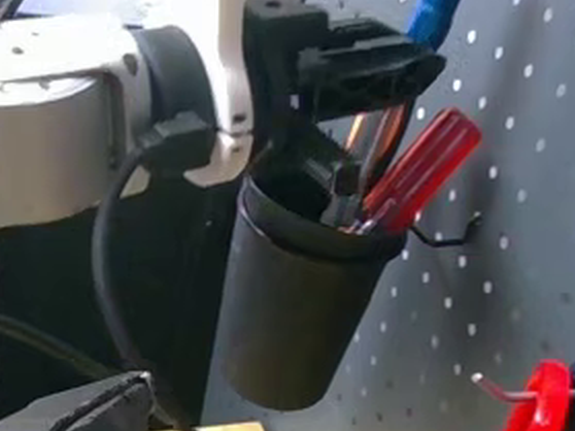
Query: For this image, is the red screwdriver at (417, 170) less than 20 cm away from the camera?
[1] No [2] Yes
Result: 1
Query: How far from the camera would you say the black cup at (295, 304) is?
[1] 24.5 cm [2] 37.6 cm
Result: 2
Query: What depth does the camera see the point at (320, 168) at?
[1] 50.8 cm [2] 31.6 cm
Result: 2
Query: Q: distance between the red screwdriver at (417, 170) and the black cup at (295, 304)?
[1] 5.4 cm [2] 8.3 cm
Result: 2
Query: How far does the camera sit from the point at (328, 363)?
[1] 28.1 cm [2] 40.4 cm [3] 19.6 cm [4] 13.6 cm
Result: 2
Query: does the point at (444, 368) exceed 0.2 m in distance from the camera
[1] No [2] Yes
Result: 2
